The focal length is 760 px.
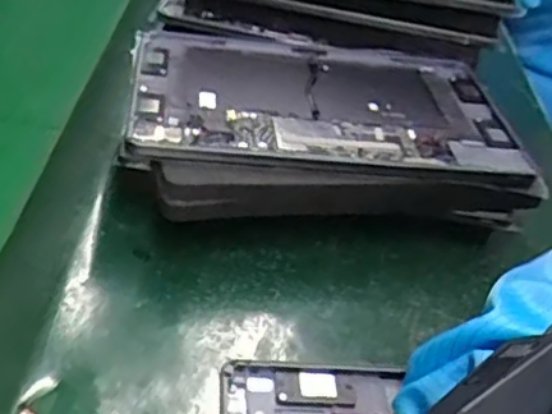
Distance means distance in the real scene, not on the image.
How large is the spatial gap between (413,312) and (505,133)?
153 millimetres

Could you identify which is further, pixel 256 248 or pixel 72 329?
pixel 256 248

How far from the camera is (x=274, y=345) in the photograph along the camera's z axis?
404 mm

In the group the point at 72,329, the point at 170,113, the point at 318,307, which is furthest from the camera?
the point at 170,113

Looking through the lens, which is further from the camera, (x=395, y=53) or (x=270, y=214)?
(x=395, y=53)

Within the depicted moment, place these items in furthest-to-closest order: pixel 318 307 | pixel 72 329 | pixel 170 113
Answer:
pixel 170 113
pixel 318 307
pixel 72 329

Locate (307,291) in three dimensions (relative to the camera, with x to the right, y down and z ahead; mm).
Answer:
(18, 50, 446)

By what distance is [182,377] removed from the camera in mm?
383

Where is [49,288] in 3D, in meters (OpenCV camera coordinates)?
(-0.125, 0.045, 0.415)

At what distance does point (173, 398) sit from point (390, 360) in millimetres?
119

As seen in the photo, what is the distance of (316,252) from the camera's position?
46.7 cm

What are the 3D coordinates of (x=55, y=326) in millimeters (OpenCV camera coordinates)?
(-114, 62, 391)

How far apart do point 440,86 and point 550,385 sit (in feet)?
1.131

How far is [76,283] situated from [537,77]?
794 mm

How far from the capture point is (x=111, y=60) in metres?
0.633

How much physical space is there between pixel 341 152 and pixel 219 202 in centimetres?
8.6

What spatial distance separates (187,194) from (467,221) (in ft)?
0.597

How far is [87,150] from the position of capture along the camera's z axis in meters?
0.520

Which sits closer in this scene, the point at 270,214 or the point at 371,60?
the point at 270,214

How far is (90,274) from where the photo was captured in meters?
0.426

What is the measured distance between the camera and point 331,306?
43.6cm

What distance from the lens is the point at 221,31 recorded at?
0.593m

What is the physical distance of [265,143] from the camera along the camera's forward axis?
1.510 ft
